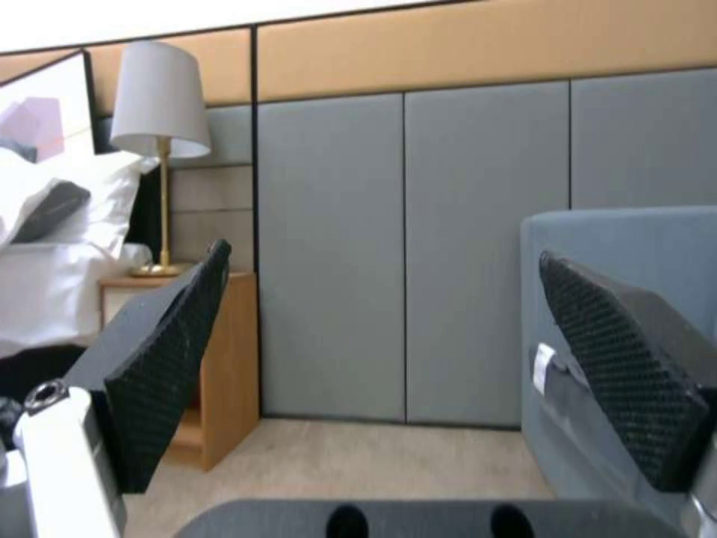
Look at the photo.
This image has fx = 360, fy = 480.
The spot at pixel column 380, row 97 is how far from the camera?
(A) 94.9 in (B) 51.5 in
B
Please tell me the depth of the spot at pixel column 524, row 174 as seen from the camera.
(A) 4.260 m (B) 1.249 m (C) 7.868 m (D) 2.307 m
B
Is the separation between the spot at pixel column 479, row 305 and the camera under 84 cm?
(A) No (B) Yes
A
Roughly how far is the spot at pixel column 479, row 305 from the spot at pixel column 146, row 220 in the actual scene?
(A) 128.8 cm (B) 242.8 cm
A
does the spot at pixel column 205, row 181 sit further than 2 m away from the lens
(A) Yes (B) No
B
